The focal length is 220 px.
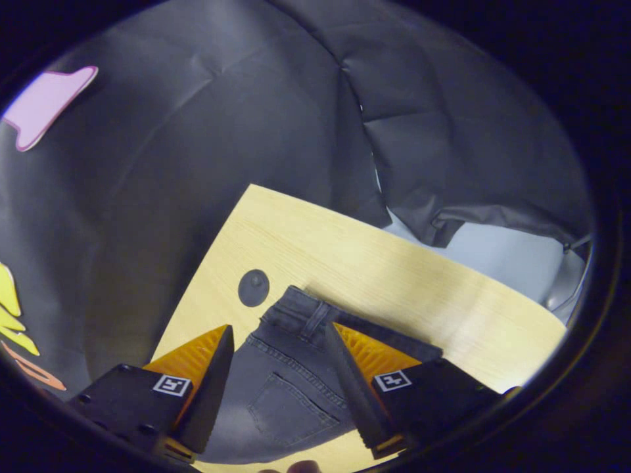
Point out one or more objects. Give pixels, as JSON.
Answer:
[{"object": "back pocket", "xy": [291, 407]}, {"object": "pale floor", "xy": [505, 263]}]

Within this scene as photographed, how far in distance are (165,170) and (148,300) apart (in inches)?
10.94

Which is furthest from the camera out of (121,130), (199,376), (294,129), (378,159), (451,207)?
(451,207)

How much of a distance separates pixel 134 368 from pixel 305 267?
0.21m

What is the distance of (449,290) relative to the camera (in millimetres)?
161

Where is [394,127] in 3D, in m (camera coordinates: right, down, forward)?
(0.244, -0.354, 0.505)

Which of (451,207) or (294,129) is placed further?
(451,207)

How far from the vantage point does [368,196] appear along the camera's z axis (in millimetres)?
792

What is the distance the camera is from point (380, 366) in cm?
8.3

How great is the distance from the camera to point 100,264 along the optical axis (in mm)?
195

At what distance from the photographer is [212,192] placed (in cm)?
32.7

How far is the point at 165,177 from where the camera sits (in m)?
0.25

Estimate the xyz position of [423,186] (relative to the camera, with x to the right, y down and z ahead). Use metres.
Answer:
(0.415, -0.212, 0.701)

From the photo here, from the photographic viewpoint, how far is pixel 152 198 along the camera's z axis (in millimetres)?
245

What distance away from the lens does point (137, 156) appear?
200 mm

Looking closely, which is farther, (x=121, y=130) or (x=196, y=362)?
(x=121, y=130)

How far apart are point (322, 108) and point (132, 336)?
27.04 inches

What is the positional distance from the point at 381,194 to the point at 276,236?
2.056 feet
